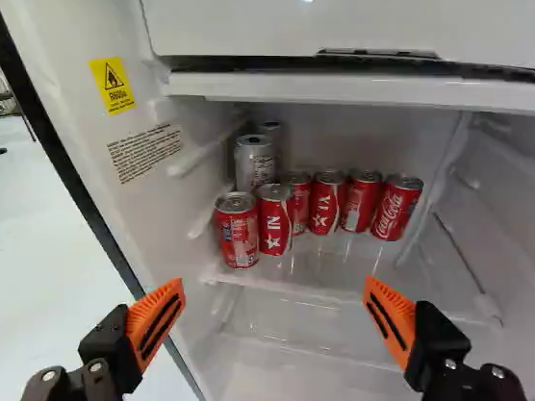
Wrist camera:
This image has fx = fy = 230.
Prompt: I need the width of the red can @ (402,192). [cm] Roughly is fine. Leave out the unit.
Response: 5

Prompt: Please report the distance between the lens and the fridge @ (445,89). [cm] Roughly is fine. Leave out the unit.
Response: 16

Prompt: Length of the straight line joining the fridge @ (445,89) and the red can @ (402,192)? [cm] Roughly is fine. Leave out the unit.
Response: 20

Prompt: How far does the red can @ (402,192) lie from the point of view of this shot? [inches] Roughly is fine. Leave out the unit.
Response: 13

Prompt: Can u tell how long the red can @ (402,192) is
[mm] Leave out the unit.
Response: 104

